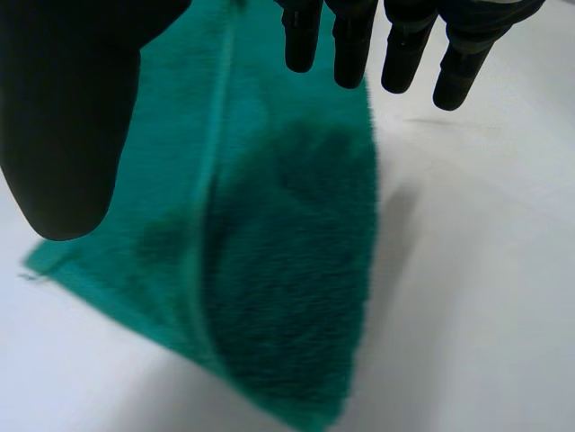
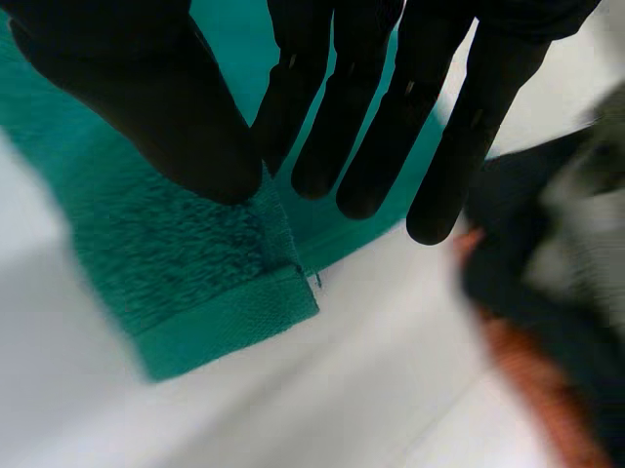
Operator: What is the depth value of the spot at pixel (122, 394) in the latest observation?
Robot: Around 19.3 centimeters.
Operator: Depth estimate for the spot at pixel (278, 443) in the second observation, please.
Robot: Around 22.0 centimeters.
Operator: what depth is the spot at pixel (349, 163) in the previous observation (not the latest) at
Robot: Around 23.5 centimeters.
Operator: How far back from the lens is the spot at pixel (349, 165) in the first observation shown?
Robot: Around 23.4 centimeters.
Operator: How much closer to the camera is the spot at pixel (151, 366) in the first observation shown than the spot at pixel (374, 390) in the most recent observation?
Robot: 8.5 centimeters.
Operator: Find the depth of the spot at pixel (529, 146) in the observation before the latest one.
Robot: Around 27.0 centimeters.
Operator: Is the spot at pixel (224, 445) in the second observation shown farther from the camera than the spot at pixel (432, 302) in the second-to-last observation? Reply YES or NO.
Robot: YES.
